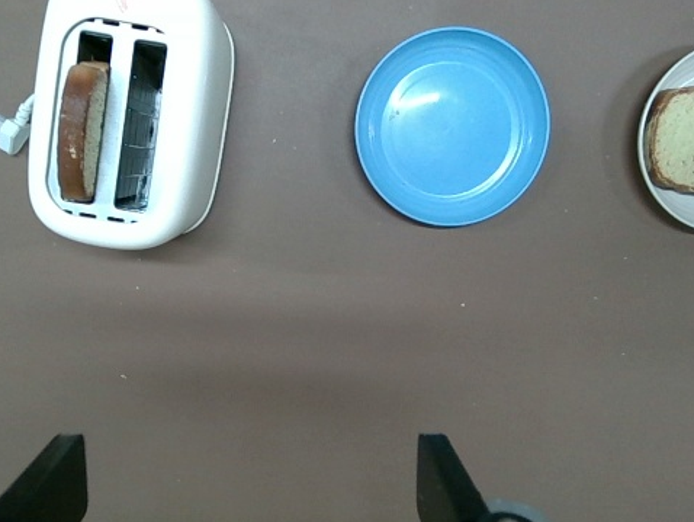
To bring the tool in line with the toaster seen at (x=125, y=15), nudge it left.
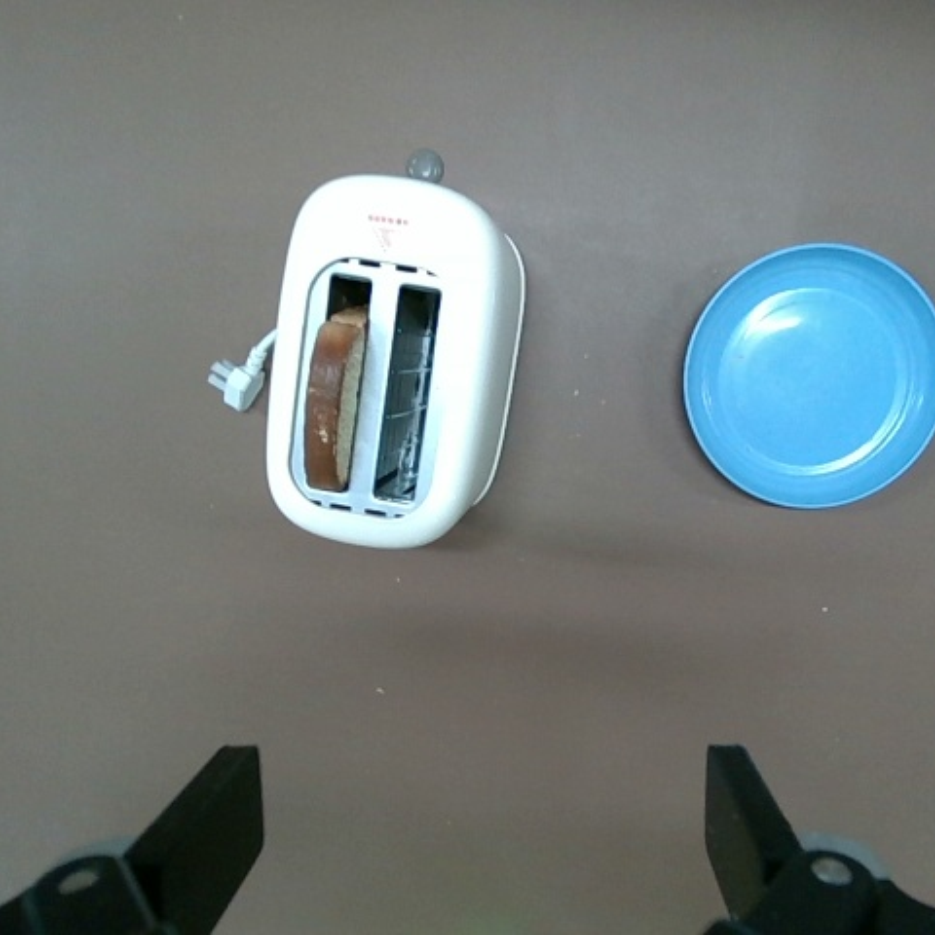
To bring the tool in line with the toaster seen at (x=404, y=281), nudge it left.
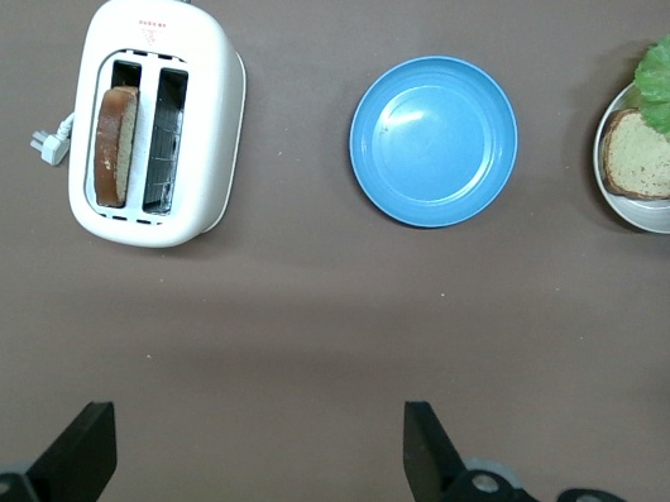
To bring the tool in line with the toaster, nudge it left.
